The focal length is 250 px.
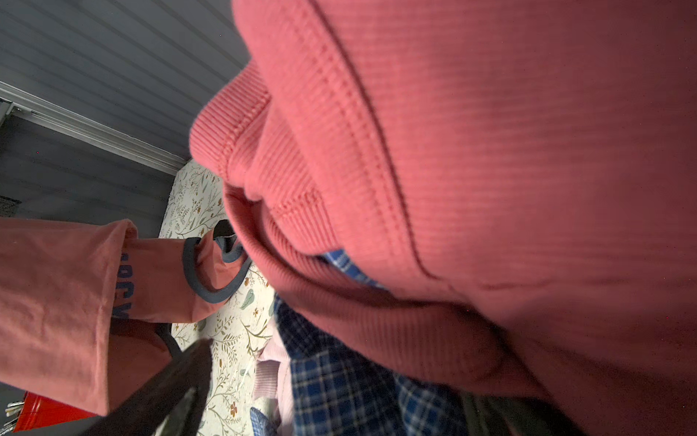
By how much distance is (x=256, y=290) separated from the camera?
32.5 centimetres

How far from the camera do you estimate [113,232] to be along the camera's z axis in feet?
0.861

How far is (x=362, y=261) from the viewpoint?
0.064 m

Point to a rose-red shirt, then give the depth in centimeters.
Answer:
(492, 149), 4.2 centimeters

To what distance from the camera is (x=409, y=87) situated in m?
0.044

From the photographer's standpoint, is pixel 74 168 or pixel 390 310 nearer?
pixel 390 310

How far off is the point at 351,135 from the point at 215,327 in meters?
0.410

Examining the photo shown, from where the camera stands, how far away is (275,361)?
212 mm

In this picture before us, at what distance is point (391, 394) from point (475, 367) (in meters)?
0.052

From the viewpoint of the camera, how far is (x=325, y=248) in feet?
0.238

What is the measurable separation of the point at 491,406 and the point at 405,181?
75mm

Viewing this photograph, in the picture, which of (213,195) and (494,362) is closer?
(494,362)

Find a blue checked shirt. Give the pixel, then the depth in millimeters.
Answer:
(339, 379), 100 millimeters

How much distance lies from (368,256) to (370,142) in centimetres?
2.6

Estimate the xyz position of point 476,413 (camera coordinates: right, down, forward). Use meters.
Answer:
(0.039, 0.057, 0.080)

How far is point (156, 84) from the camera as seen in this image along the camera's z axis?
1.672ft

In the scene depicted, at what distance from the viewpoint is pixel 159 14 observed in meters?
0.378

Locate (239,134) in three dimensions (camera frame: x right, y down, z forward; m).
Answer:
(-0.037, -0.026, 0.080)

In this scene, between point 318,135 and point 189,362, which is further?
point 189,362
